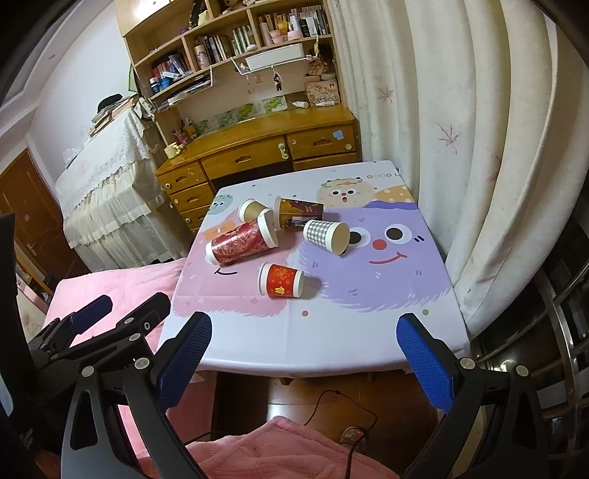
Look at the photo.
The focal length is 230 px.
What's the distance from my viewpoint to the spot at pixel [189, 273]?
67 cm

Tell me the distance from the camera to the spot at pixel [171, 98].
137 cm

How far into the scene is the spot at pixel [192, 109], counting from the camera?
172 cm

Check: the spot at pixel [211, 171] nearer than 74 cm to camera? (Y/N)
N

what is distance of the spot at pixel [357, 205] to the camera
75 cm

